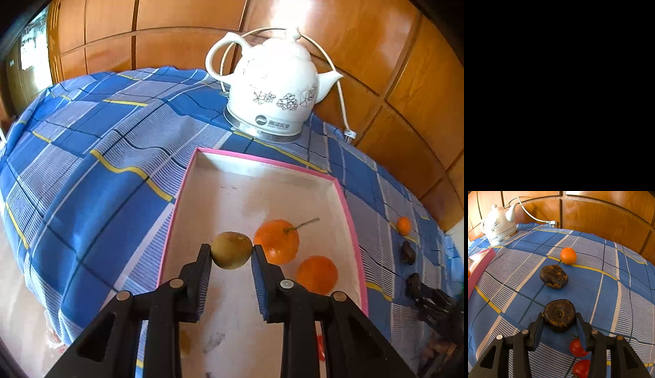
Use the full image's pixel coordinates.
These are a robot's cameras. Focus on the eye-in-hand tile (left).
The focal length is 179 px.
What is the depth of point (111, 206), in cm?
14.1
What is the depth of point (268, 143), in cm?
27.3
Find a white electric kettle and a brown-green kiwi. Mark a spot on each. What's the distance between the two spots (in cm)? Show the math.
White electric kettle: at (272, 87), depth ≈ 20.9 cm
Brown-green kiwi: at (232, 249), depth ≈ 10.5 cm
Offset in the image plane ≈ 19.9 cm
Depth offset = 20.9 - 10.5 = 10.4 cm
Total distance = sqrt(offset in the image plane^2 + depth offset^2) = sqrt(19.9^2 + 10.4^2) = 22.5 cm
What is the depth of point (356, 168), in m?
0.303
